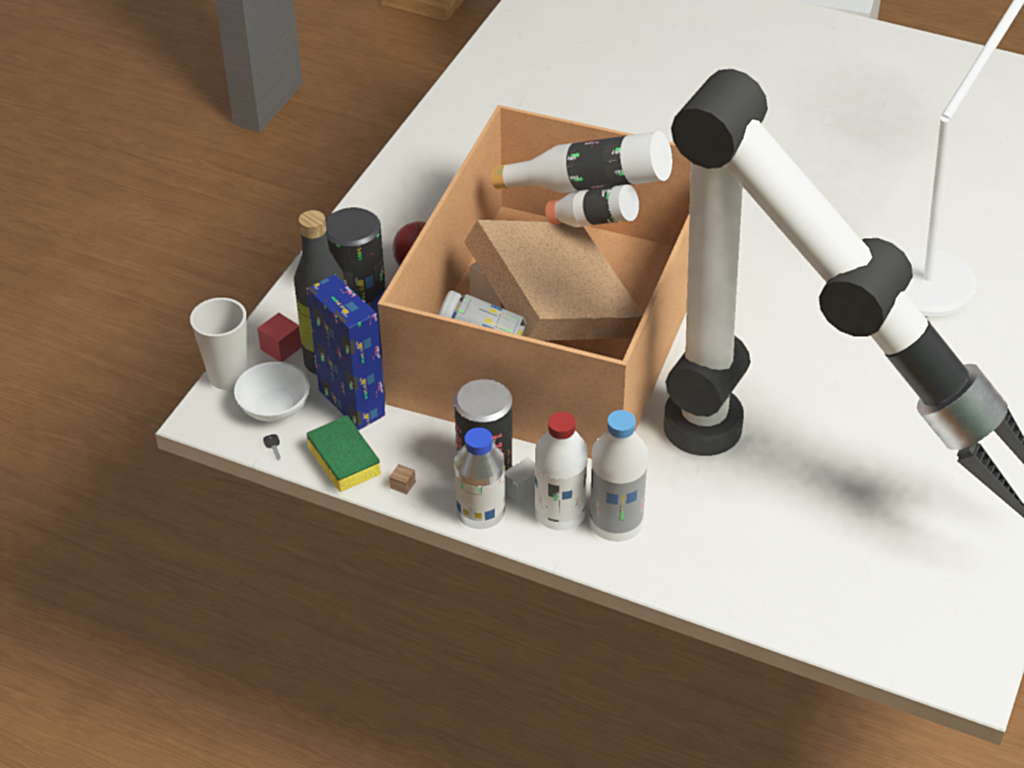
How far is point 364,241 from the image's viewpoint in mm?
2274

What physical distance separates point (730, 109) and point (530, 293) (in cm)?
42.1

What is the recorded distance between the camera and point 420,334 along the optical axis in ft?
6.939

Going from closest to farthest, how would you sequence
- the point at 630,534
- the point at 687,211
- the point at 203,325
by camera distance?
the point at 630,534
the point at 203,325
the point at 687,211

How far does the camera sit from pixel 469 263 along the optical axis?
239.9 cm

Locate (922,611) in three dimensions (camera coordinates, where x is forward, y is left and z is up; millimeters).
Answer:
(2002, -451, -250)

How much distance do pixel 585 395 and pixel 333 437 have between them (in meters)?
0.306

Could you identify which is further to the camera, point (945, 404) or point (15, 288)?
point (15, 288)

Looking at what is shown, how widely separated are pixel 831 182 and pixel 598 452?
0.717 metres

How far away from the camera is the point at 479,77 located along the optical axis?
269.0cm

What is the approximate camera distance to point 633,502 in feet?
6.661

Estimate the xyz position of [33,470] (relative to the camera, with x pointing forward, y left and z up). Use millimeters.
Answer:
(2958, 778, -141)

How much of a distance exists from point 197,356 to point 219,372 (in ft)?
3.082

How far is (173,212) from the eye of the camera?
340.6 centimetres

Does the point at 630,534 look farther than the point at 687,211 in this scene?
No

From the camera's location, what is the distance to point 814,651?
1965 mm

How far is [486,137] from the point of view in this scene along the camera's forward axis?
2.334 meters

